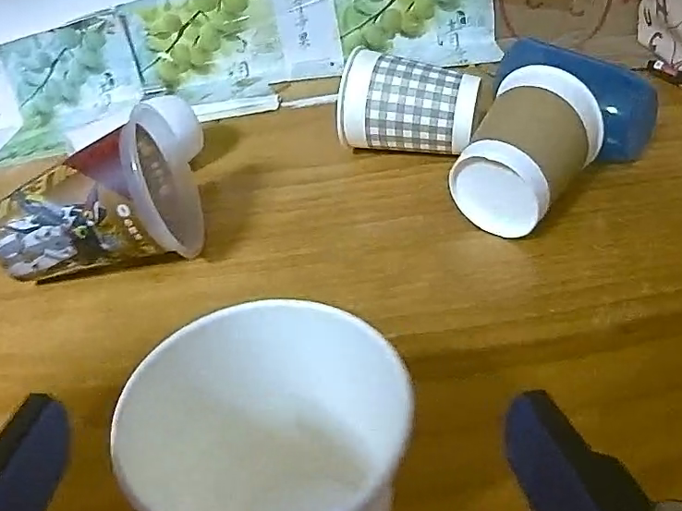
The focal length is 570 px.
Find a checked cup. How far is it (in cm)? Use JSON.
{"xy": [407, 112], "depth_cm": 33.9}
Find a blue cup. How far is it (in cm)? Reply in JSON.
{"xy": [604, 103], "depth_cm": 30.3}
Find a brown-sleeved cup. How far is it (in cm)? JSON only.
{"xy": [520, 157], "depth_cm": 26.1}
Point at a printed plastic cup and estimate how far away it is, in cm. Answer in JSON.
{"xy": [96, 212], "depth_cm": 28.4}
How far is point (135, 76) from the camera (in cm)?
56.8
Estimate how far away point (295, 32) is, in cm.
53.6
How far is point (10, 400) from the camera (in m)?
0.258
